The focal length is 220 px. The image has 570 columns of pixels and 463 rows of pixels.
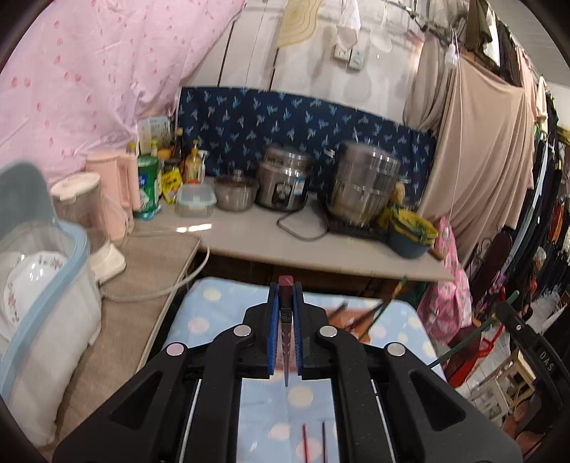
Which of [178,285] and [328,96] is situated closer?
[178,285]

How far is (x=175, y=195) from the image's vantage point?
821mm

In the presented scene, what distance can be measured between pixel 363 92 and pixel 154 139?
1.118 m

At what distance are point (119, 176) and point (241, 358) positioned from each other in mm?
590

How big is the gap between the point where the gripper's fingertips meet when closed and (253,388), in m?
0.336

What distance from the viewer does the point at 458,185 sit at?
0.973 meters

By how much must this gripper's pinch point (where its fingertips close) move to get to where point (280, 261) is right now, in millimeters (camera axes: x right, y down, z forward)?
(-16, 59, 532)

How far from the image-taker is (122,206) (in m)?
0.482

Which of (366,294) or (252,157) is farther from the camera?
(252,157)

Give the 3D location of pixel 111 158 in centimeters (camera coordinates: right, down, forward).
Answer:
(-44.3, -18.5, 40.2)

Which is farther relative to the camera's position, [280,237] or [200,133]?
[200,133]

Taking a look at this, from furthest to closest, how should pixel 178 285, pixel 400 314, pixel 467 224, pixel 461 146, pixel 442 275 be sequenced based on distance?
pixel 467 224
pixel 461 146
pixel 442 275
pixel 400 314
pixel 178 285

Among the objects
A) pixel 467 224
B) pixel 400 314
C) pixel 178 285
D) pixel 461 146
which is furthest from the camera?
pixel 467 224

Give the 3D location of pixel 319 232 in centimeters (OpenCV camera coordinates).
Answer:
(13.1, 0.6, 85.8)

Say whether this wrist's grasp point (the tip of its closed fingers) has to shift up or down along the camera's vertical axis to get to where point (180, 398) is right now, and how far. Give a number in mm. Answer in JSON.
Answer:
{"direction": "down", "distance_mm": 16}

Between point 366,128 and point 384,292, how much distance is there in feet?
2.715

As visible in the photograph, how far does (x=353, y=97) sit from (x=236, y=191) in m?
0.844

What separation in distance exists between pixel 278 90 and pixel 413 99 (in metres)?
0.796

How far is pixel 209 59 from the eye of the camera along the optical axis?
874 mm

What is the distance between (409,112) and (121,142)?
1462 mm

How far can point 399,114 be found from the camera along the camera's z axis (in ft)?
3.477

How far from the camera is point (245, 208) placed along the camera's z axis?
0.881m

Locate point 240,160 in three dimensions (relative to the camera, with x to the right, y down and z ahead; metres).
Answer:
(-0.240, -0.379, 1.111)

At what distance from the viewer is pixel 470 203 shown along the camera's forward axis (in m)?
0.989

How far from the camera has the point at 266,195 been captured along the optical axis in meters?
0.897

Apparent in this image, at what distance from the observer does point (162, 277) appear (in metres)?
0.445

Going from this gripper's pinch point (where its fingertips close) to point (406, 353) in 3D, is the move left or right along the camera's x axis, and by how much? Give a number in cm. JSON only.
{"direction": "right", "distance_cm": 4.2}
